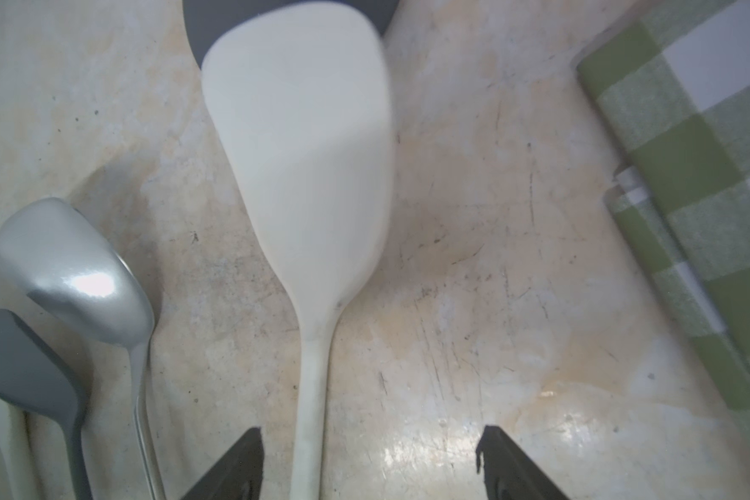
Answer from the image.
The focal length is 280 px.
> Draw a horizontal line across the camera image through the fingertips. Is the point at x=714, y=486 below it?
yes
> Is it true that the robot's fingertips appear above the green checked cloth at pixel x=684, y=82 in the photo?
no
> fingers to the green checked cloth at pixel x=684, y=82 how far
15.2 cm
